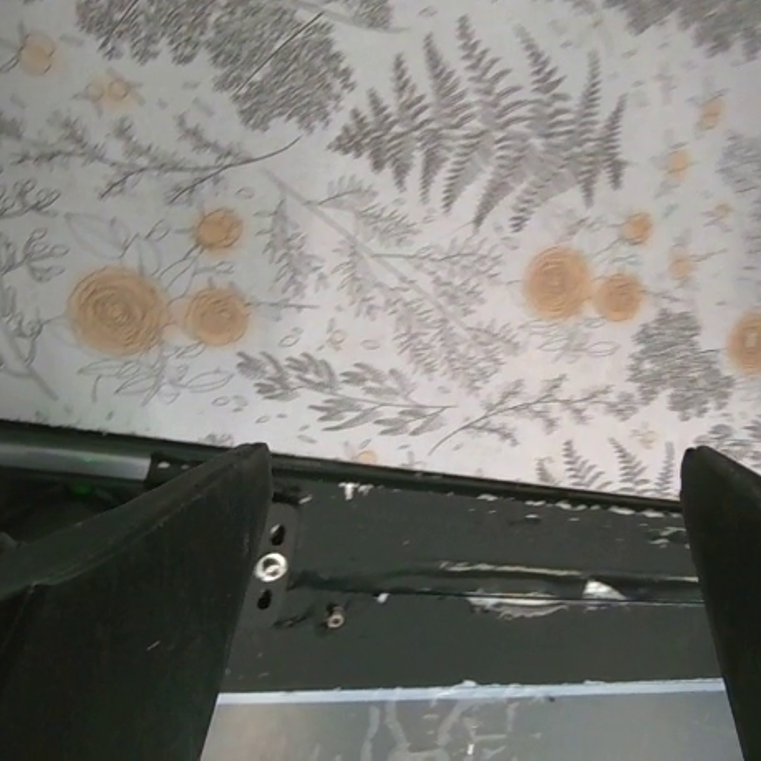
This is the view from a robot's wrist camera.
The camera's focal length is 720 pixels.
So is the floral cloth at (534,222) left of the fingers, or right of them? Right
the depth at the floral cloth at (534,222) in centimetres? Spell it out. Thirty-seven centimetres
